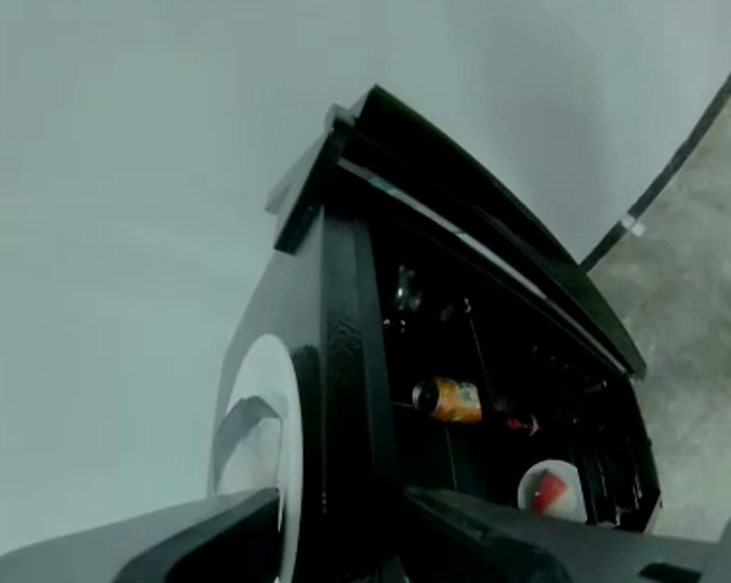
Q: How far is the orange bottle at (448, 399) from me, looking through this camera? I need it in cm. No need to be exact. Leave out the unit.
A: 36
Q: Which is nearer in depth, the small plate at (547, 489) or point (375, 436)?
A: point (375, 436)
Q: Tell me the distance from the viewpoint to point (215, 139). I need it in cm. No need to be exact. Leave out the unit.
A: 44
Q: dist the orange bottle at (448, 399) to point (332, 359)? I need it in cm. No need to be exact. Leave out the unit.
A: 31
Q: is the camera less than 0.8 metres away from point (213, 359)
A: Yep
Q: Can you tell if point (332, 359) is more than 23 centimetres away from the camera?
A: Nope
